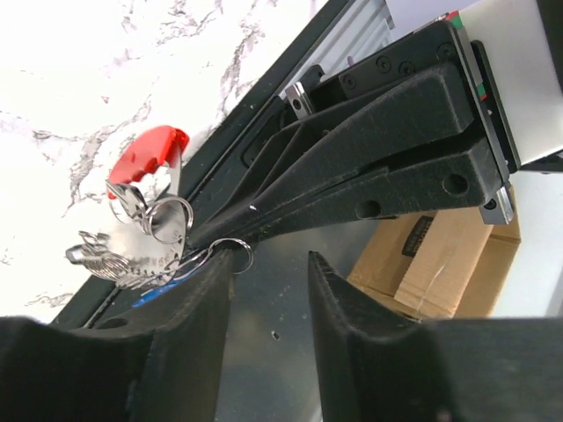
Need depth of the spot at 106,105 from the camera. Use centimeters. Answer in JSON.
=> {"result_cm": 35.1}
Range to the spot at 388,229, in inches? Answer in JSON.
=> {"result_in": 25.8}
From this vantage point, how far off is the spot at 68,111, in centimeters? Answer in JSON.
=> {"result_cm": 33.0}
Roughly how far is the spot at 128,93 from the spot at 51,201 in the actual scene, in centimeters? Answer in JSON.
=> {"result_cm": 13.5}
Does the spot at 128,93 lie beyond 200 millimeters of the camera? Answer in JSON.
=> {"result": true}
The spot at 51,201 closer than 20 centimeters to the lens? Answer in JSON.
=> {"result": false}
